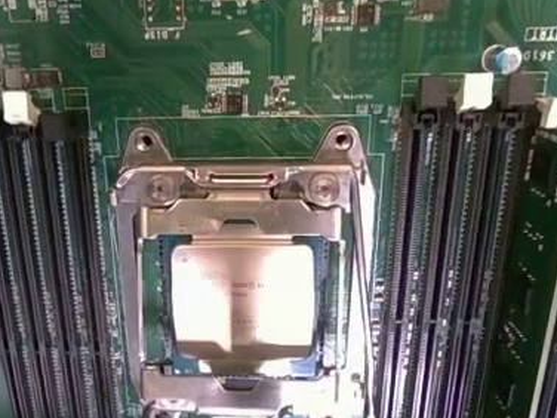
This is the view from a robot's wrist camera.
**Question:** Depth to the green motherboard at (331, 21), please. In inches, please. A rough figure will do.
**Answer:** About 6 in

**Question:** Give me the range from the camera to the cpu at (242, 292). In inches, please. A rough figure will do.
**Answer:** About 7 in

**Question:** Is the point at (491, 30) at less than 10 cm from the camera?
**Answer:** No

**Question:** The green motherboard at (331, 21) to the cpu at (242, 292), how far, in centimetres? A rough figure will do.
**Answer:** About 8 cm

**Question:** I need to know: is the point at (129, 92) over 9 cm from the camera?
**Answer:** Yes

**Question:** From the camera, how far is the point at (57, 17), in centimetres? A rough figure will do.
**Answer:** About 16 cm

